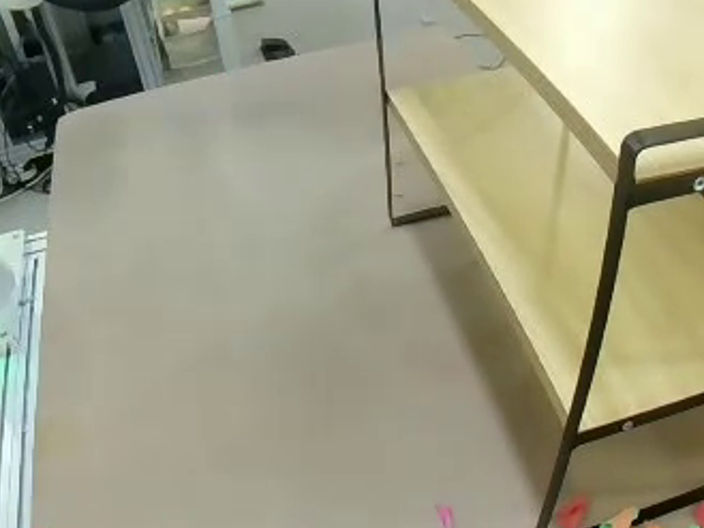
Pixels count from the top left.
Question: What distance is point (159, 422) from the camera at, in centimetres?
Answer: Around 69cm.

Question: Find the distance between point (302, 302) and the camera. Measure in centimetres.
Answer: Around 76cm.

Question: How do point (304, 473) and point (304, 26) compare, which is closer to the camera?
Answer: Point (304, 473).

Question: How far back from the lens is point (574, 439), in centimetres?
Answer: Around 40cm.

Question: Work out how far point (319, 415) is from the camera's viewpoint. Measure in centimetres.
Answer: Around 65cm.

Question: What's the depth to point (118, 390), in centimetres?
Answer: Around 72cm.

Question: Q: distance between point (302, 302) and point (159, 422), in centimetres?
Answer: Around 18cm.

